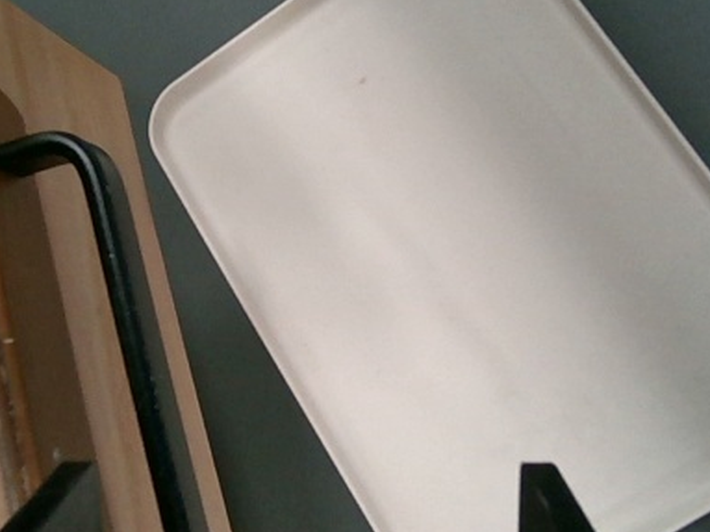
Compute the depth of the point at <673, 26> in camera coordinates. Measure in inches.
The depth is 16.5 inches.
Compute the depth of the point at <501, 262> in camera coordinates. Measure in inches.
The depth is 16.8 inches.
Compute the depth of the point at <219, 188> in camera coordinates. Measure in inches.
The depth is 18.2 inches.
Compute the depth of the point at <605, 380> in camera coordinates. Measure in inches.
The depth is 16.3 inches.
Compute the depth of the point at <371, 468> in camera coordinates. Measure in inches.
The depth is 17.1 inches.
